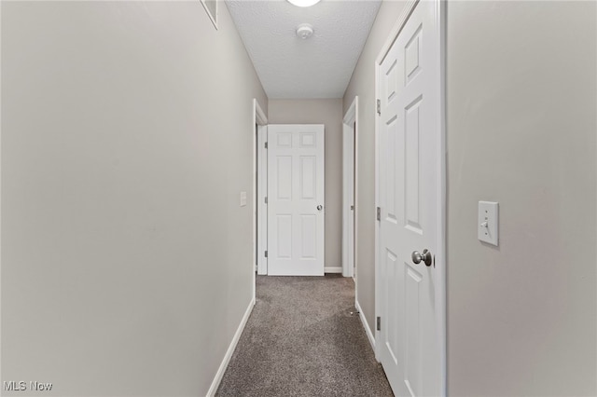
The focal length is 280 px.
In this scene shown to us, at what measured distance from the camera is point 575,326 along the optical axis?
0.54m

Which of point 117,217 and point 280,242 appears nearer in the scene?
point 117,217

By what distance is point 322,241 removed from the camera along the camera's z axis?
362cm

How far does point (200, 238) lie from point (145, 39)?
0.87 m

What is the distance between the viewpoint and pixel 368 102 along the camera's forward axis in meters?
2.20

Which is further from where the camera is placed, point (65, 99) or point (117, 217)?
point (117, 217)

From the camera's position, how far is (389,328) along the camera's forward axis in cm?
164

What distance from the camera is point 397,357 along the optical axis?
4.95 ft

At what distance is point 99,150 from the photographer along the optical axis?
0.72 meters

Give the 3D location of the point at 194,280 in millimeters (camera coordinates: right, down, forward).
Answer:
(-500, 397, 1327)

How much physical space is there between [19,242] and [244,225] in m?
1.88

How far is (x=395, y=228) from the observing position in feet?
5.02

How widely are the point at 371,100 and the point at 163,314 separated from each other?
1.91 m

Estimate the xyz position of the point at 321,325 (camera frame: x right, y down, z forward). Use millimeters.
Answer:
(192, 1072, 2324)

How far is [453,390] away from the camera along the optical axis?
0.99 m

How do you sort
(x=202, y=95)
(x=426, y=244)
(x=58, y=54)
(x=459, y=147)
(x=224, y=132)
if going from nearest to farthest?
(x=58, y=54) < (x=459, y=147) < (x=426, y=244) < (x=202, y=95) < (x=224, y=132)

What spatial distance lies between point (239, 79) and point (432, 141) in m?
1.65

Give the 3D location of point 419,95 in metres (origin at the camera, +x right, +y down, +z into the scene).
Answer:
(0.52, -0.45, 1.20)

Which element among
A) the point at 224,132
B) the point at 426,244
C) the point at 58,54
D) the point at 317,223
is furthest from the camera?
the point at 317,223

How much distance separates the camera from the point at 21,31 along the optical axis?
0.54m

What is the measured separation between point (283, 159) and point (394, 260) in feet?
7.60

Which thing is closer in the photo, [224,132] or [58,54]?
[58,54]

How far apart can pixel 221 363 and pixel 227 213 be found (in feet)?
3.05
